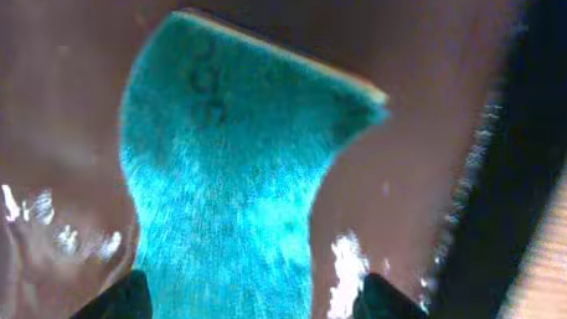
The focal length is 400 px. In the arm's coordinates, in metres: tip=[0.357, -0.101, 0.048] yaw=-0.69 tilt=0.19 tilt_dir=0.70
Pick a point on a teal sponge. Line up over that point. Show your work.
Teal sponge: pixel (226, 212)
Spot straight below the gripper: (247, 227)
Offset right in the picture ≈ -0.007 m
Offset up in the picture ≈ 0.006 m
Picture right, in the arm's axes = (cos(yaw), sin(yaw)) = (cos(-0.69), sin(-0.69)) = (0.771, -0.637)
Picture up, in the arm's axes = (-sin(yaw), cos(yaw)) = (0.637, 0.771)
Move = offset right * picture right + offset up * picture up = -0.007 * (0.771, -0.637) + 0.006 * (0.637, 0.771) = (-0.002, 0.009) m
Goal = tip + move = (0.357, -0.101) + (-0.002, 0.009) = (0.355, -0.092) m
Distance to move = sqrt((-0.002)^2 + 0.009^2) = 0.009 m
Lined up before the move (within 0.02 m)? 0.009 < 0.02, so yes
